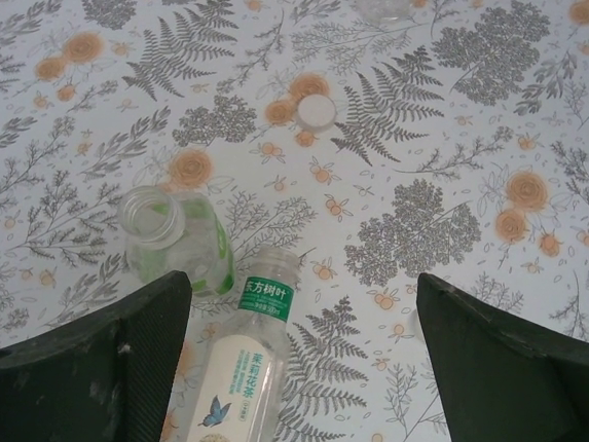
Out of the labelled bottle at (243,382) and the uncapped green bottle at (174,238), which is closer in?

uncapped green bottle

What's the distance to the spot at pixel (393,214) from the camera position (centimeters)? Just the number.

37.8

How much distance separates the camera from the spot at pixel (7,228) (centimeters)? Just the number.

37.5

Depth to the spot at pixel (380,133), please. [centimeters] Just the number.

40.5

